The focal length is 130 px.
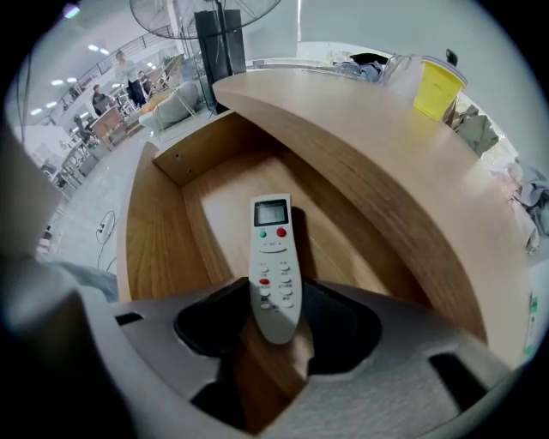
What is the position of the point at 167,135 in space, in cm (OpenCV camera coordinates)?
(-114.3, -84.3, 98.5)

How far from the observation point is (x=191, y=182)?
0.167 meters

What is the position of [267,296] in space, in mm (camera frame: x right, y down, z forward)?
(-7, 61, 88)

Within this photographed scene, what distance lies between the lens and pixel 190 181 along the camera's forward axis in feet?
0.547

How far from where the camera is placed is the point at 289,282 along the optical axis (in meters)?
0.092

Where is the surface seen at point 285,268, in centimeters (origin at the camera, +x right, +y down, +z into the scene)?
(0.7, 4.2, 9.7)

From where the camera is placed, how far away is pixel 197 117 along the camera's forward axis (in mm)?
1128

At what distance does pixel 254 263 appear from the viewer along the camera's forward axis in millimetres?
100

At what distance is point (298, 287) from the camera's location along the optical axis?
0.089 meters

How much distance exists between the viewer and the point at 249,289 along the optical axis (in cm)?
9.1

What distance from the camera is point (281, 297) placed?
86 millimetres

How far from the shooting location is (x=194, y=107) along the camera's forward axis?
125.5cm
